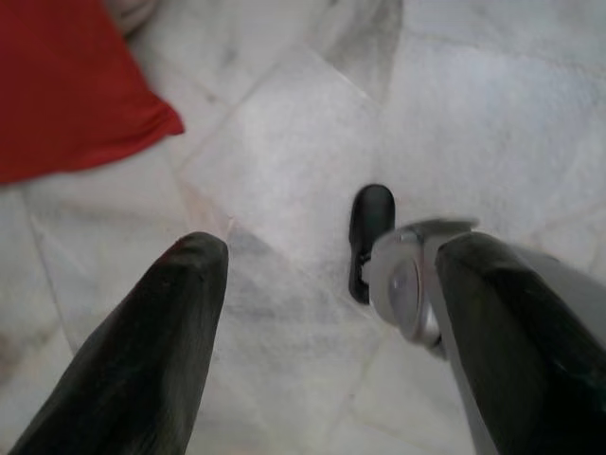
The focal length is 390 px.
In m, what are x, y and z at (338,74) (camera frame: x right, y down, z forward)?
(0.054, -0.243, 0.612)

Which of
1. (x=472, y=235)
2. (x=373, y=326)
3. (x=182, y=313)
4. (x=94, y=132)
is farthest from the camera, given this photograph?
(x=373, y=326)

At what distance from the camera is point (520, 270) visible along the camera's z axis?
2.96 inches

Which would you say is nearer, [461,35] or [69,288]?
[461,35]

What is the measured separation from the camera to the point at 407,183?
24.51 inches

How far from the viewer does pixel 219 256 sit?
0.093 metres

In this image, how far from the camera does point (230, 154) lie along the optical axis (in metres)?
0.631

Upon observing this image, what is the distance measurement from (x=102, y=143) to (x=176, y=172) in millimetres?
116

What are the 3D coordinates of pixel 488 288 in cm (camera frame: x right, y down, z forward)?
(3.6, 1.2, 7.5)

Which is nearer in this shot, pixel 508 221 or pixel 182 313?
pixel 182 313

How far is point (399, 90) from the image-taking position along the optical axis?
0.611 meters

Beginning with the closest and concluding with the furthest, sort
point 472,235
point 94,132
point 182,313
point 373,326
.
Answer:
point 182,313 < point 472,235 < point 94,132 < point 373,326

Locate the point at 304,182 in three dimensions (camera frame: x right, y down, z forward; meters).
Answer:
(0.000, -0.072, 0.629)

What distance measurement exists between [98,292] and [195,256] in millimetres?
692

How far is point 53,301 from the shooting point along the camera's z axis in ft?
2.241

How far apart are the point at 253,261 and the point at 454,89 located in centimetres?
43.0

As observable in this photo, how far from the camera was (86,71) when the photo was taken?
487 millimetres

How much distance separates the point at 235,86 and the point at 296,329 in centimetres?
41.5

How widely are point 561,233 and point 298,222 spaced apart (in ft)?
1.414

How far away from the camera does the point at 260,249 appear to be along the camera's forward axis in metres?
0.642

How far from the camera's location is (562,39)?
0.597 meters

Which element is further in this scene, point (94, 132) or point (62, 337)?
point (62, 337)

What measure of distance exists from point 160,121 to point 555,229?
0.664 meters
